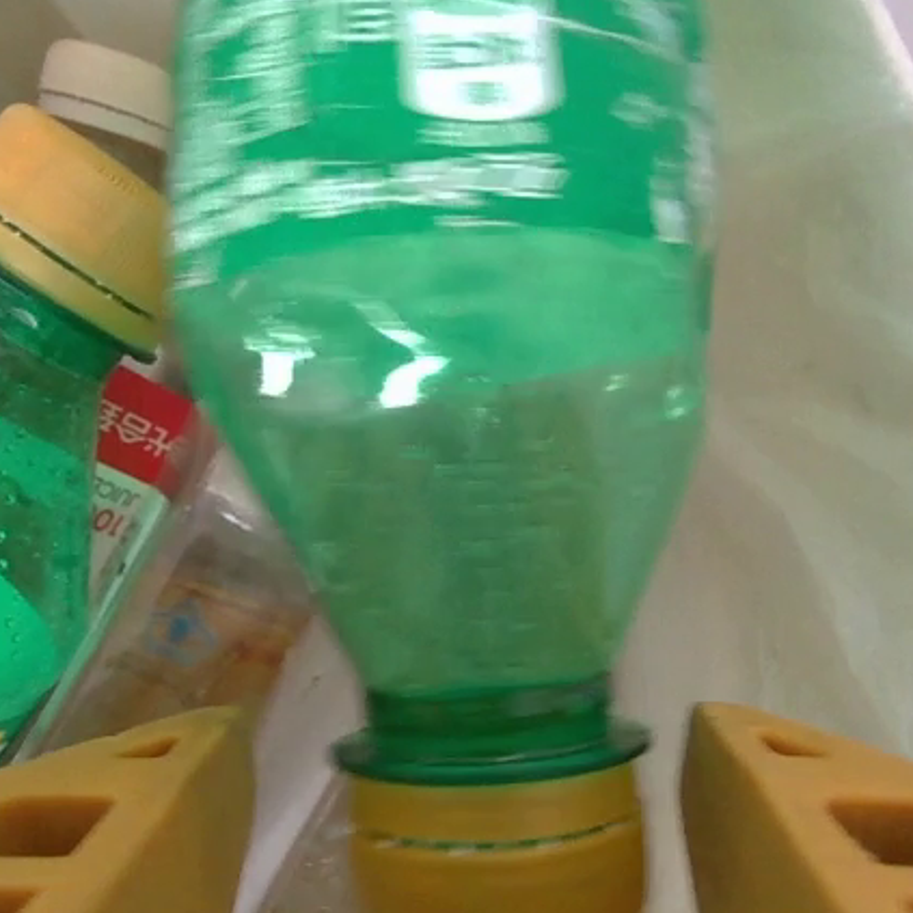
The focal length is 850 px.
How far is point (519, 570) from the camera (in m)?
0.080
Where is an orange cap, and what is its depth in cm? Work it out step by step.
Position in the image: (39, 199)
Opposite edges: (33, 285), (119, 164)
Span in pixels = √((119 - 33)² + (285 - 164)²) = 148 px
Real span ≈ 1.7 cm
Depth = focal length · real span / span in pixels = 850 · 1.7 / 148 = 9.8 cm
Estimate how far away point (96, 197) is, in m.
0.096
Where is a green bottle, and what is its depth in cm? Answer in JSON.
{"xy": [441, 199], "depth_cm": 7.6}
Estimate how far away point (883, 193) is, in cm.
12.5
